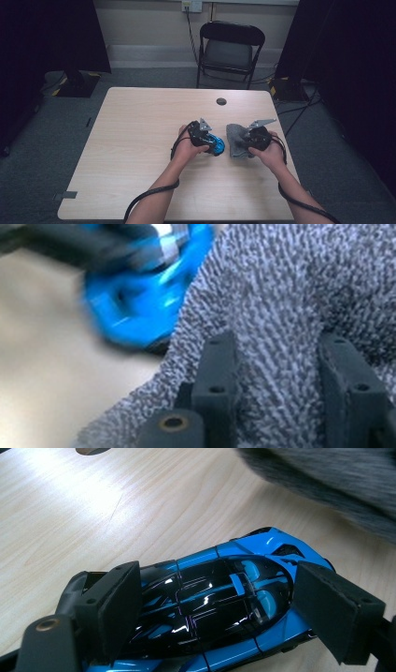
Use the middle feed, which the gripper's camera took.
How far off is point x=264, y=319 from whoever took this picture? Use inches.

roughly 3 in

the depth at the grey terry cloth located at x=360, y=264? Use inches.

roughly 3 in

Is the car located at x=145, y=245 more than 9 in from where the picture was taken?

nope

